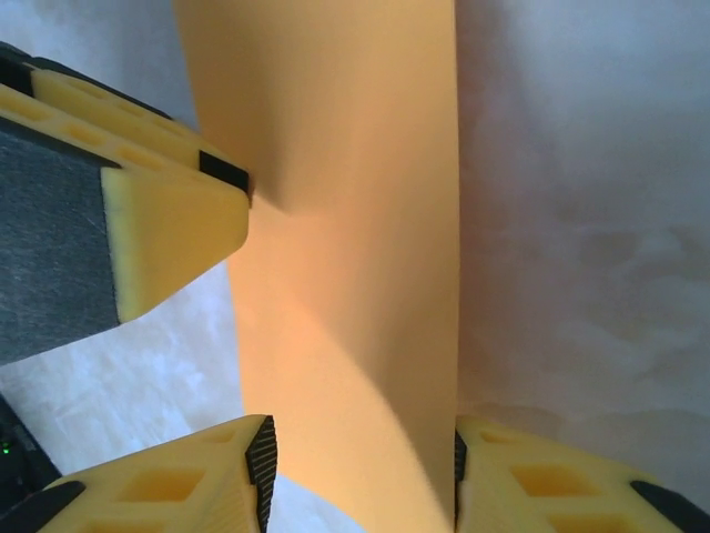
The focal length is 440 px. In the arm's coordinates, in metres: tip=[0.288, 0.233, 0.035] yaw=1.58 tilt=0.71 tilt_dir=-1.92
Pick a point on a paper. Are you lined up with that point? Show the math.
Paper: pixel (345, 222)
Going straight down, the gripper lands at: (411, 397)
Gap right in the picture ~ -0.021 m
Gap up in the picture ~ 0.042 m
Picture right, in the arm's axes = (cos(yaw), sin(yaw)) = (cos(1.58), sin(1.58)) = (-0.009, 1.000)
Picture up, in the arm's axes = (-sin(yaw), cos(yaw)) = (-1.000, -0.009)
Move = gap right * picture right + gap up * picture up = -0.021 * (-0.009, 1.000) + 0.042 * (-1.000, -0.009) = (-0.042, -0.021) m
Goal = tip + move = (0.288, 0.233) + (-0.042, -0.021) = (0.246, 0.212) m
Distance to move = sqrt((-0.042)**2 + (-0.021)**2) = 0.047 m
Lined up (within 0.02 m)? 0.047 >= 0.02, so no
